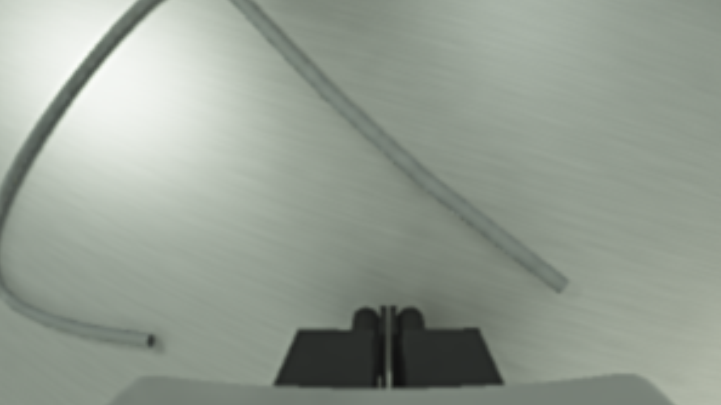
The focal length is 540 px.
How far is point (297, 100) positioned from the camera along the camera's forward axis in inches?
7.18

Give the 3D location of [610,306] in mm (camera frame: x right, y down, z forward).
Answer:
(79, 35, 157)

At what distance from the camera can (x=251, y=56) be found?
188 millimetres

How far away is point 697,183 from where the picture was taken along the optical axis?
15.7cm

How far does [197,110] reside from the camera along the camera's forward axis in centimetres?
18.8

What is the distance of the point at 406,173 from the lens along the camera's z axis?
0.17 meters

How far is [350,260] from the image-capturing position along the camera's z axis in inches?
6.79

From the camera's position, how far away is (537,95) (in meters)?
0.17

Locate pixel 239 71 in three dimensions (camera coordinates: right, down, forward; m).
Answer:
(-0.044, -0.047, 0.188)

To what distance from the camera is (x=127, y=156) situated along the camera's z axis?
0.19 meters

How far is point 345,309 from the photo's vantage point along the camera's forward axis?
0.17 meters

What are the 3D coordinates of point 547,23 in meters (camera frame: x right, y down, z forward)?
(0.065, -0.062, 0.172)
